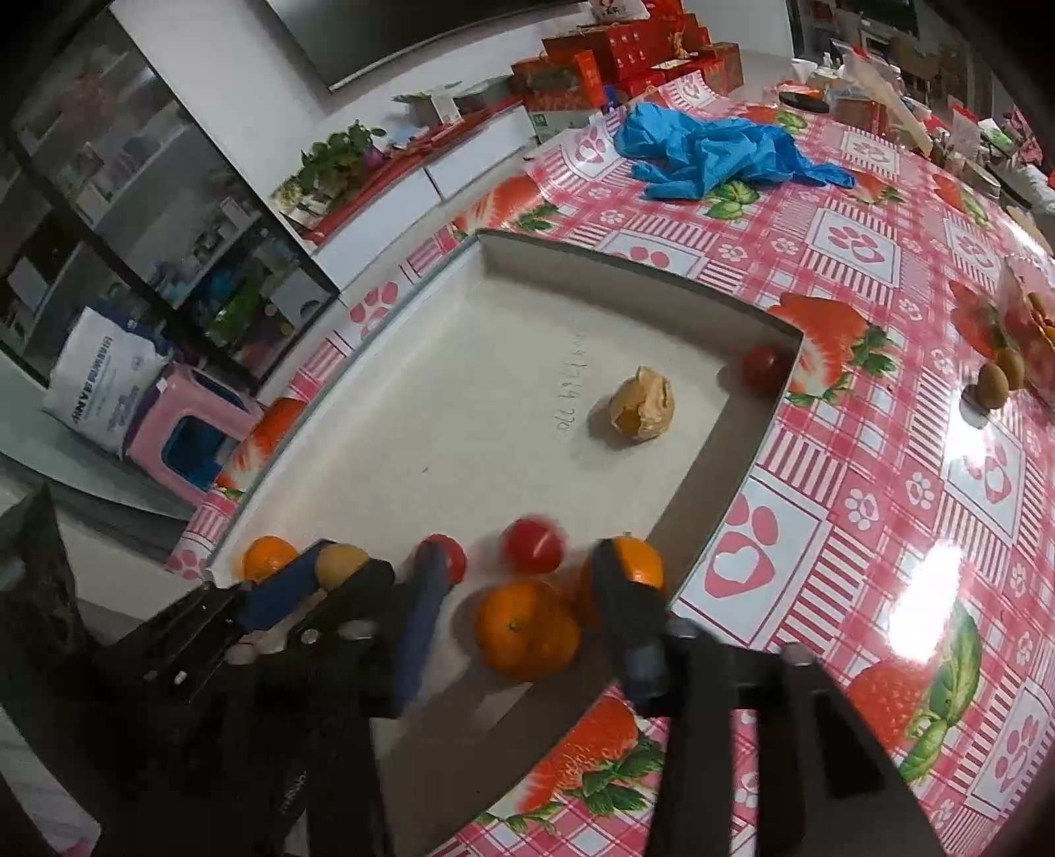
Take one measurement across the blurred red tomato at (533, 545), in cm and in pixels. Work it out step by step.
True size ≈ 2.6 cm
Endpoints: (501, 545), (566, 545)
Apparent size = 566 - 501 = 65 px
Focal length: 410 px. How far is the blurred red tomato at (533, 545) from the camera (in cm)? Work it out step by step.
Depth = focal length * true size / apparent size = 410 * 2.6 / 65 = 16.4 cm
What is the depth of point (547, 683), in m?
0.144
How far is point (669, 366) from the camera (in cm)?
18.9
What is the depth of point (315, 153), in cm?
109.7
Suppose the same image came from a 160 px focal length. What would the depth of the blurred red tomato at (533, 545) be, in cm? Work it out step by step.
Depth = focal length * true size / apparent size = 160 * 2.6 / 65 = 6.4 cm
